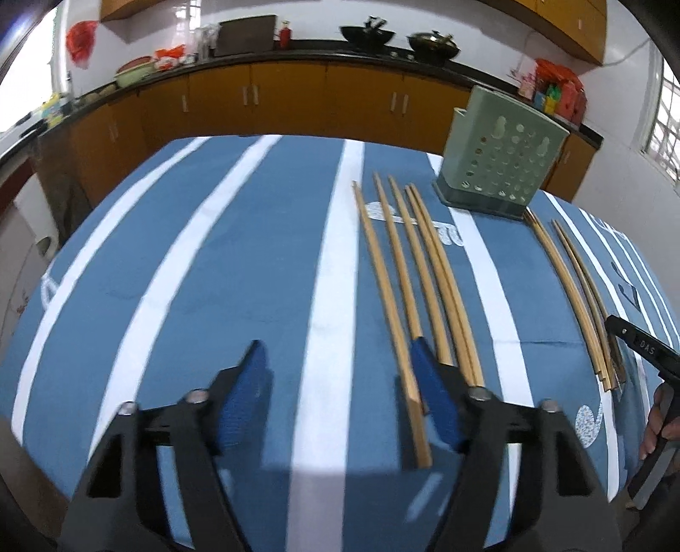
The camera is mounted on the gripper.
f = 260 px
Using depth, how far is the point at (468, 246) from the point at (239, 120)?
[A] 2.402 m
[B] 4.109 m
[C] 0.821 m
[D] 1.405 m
D
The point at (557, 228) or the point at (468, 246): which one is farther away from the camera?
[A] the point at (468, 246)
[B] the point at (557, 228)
B
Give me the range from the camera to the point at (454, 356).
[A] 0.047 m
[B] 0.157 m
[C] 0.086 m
B
